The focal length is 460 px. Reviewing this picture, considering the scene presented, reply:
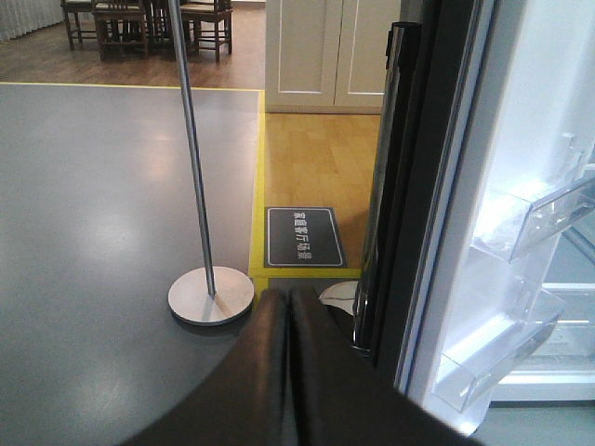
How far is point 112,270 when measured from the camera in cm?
164.0

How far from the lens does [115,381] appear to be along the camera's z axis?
1228 millimetres

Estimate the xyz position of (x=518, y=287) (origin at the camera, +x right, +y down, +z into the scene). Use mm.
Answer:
(412, 151, 817)

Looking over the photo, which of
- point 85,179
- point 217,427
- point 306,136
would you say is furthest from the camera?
point 306,136

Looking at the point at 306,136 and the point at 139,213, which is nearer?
the point at 139,213

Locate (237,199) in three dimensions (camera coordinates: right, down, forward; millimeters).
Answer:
(-220, -14, 2117)

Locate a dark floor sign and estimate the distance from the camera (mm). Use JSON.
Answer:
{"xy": [304, 236], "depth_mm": 1841}

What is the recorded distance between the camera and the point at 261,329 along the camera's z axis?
9.3 centimetres

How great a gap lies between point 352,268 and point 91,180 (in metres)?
1.386

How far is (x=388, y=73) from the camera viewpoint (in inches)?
42.37

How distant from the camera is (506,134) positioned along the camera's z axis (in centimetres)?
56.4

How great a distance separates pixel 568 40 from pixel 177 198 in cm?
176.8

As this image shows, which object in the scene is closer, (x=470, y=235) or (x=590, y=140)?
(x=470, y=235)

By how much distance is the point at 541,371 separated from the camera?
44.69 inches

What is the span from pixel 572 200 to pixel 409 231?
0.216m

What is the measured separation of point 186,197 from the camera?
2.122m

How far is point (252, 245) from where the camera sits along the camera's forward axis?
5.868 ft

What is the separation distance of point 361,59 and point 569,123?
2.603 meters
